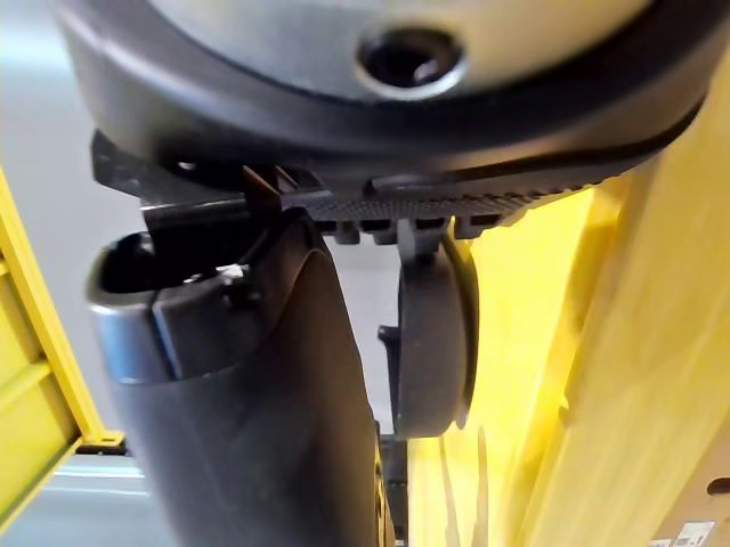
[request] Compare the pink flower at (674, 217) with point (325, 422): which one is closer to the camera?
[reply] I can't spot any pink flower.
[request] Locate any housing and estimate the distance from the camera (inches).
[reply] (432, 343), 6 inches
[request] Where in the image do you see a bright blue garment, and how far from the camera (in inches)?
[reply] I don't see any bright blue garment in this image.
